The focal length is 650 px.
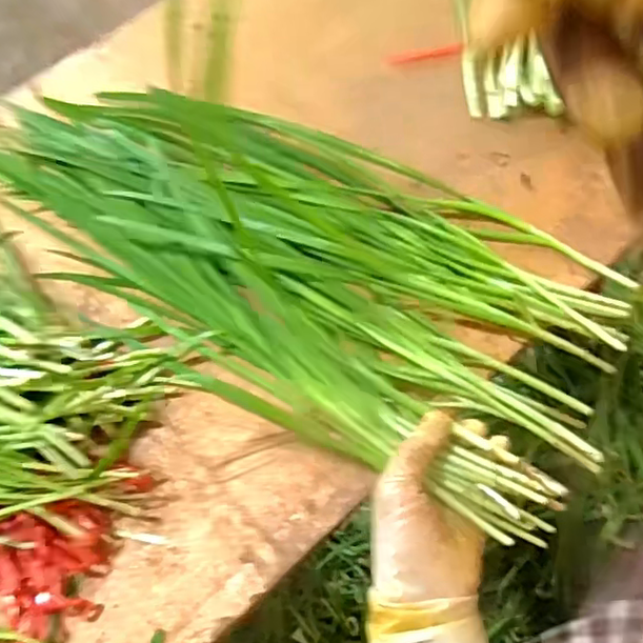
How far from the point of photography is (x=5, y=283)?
504 millimetres

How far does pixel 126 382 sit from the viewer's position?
0.447 metres

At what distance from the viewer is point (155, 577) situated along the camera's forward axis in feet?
1.307

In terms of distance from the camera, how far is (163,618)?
388 millimetres

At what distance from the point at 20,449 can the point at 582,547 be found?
451 mm

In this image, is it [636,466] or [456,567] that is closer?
[456,567]

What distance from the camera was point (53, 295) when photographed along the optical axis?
1.662 ft

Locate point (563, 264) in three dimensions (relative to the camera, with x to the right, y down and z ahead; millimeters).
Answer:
(176, -41, 465)

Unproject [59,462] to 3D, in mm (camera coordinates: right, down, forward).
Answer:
(-145, 80, 378)

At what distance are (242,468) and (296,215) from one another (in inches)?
7.32

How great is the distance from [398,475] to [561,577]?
0.999 feet

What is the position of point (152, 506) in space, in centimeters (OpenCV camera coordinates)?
(-10.6, 11.8, 42.0)

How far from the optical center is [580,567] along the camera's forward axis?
1.804 ft

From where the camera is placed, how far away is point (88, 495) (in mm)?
391

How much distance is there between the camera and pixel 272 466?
16.70 inches

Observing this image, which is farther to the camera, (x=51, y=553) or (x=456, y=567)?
(x=51, y=553)

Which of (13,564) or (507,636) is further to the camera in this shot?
(507,636)

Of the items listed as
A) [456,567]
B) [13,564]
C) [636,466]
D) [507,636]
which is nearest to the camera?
[456,567]

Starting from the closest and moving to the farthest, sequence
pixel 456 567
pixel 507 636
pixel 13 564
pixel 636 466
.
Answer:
pixel 456 567, pixel 13 564, pixel 636 466, pixel 507 636

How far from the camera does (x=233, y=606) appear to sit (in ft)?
1.270

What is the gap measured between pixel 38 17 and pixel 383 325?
1.766 metres

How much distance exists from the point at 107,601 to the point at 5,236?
0.288 m

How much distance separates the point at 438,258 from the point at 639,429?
27.5 cm
